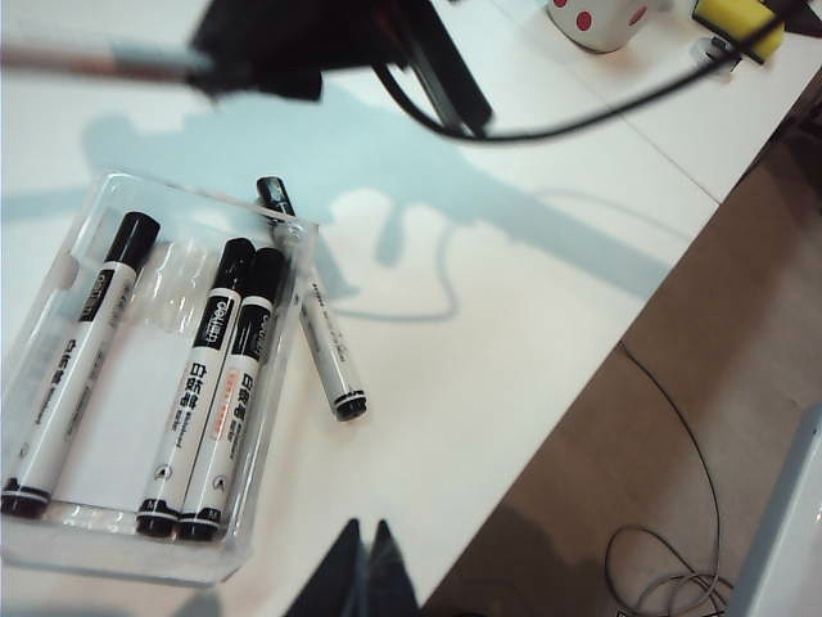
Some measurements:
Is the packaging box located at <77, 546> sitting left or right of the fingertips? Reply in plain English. With respect to the fingers, the packaging box located at <77, 546> is located on the left.
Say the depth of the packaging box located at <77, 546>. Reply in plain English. The distance between the lens and the packaging box located at <77, 546> is 0.203 metres.
